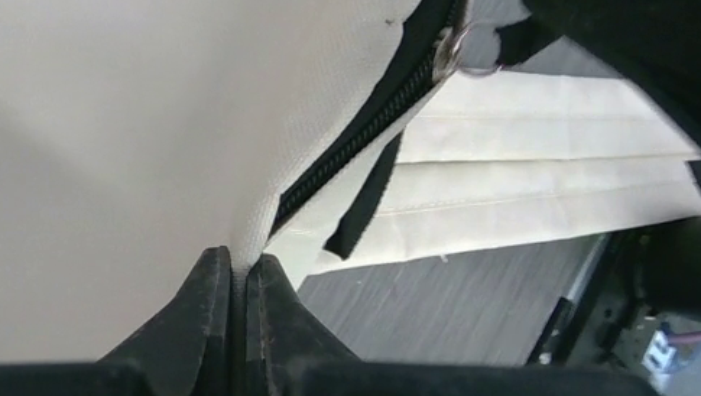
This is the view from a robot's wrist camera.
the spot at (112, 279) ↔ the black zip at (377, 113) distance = 11.9 cm.
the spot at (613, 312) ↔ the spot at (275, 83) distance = 29.0 cm.
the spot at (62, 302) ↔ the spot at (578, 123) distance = 30.5 cm.
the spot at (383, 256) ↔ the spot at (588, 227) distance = 15.1 cm.
